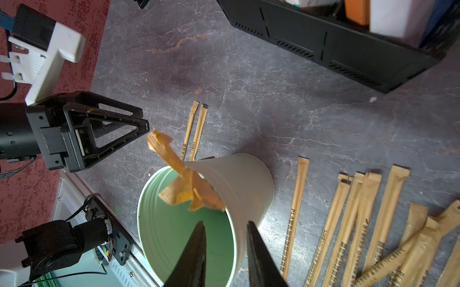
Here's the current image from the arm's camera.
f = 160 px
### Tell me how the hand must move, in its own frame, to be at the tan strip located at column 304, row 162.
Right 11.0 cm / down 4.3 cm / forward 13.5 cm.

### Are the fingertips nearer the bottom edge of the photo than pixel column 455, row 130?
Yes.

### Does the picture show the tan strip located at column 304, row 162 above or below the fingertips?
Above.

